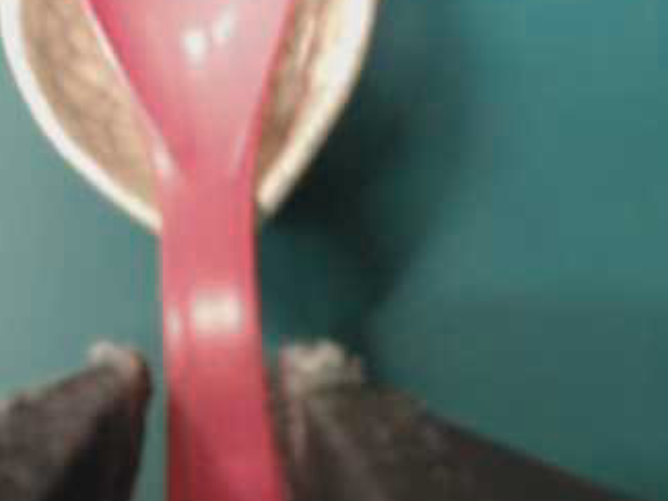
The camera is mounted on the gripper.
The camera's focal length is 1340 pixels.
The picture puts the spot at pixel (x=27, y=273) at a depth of 0.223m.
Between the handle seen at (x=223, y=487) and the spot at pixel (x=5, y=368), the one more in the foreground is the handle seen at (x=223, y=487).
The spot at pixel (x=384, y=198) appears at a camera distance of 0.226m.
